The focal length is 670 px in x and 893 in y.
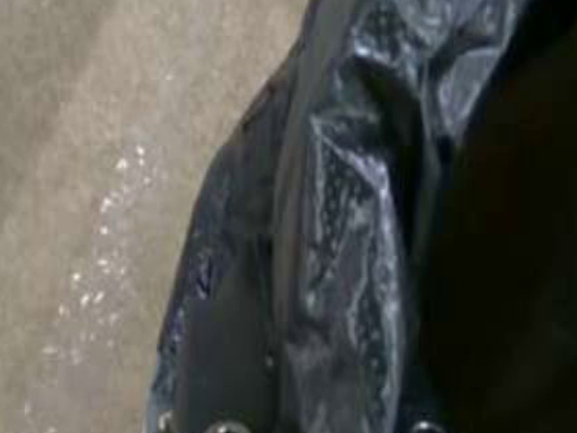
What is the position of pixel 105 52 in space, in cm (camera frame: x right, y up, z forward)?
(-17.9, 11.9, 65.2)

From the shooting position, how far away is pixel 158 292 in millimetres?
564

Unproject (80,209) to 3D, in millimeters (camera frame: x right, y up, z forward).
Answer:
(-181, 5, 572)

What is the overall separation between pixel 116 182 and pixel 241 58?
0.597 ft

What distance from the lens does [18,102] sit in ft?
1.959

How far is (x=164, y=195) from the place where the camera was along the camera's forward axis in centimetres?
60.6

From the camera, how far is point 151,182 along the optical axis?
60.9 centimetres

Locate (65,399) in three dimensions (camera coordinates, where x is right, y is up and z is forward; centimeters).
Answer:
(-17.3, -10.6, 49.9)

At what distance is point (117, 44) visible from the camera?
0.661 meters

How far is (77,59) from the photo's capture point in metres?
0.638

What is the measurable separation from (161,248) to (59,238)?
0.087 metres

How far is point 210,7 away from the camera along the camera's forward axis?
72.4cm

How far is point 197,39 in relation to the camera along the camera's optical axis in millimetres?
699

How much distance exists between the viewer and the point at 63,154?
589 mm
